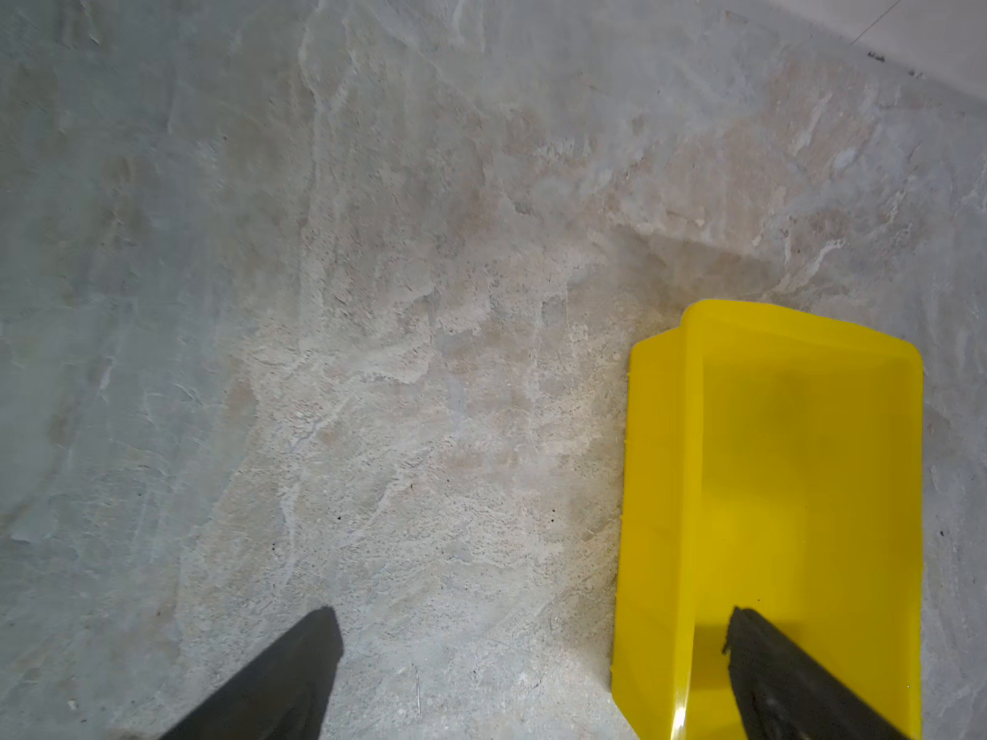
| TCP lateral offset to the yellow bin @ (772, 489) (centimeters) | right by 18 |
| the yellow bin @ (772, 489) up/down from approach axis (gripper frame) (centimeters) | down by 12 |
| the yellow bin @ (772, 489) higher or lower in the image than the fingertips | higher |
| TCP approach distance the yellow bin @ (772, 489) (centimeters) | 19 |
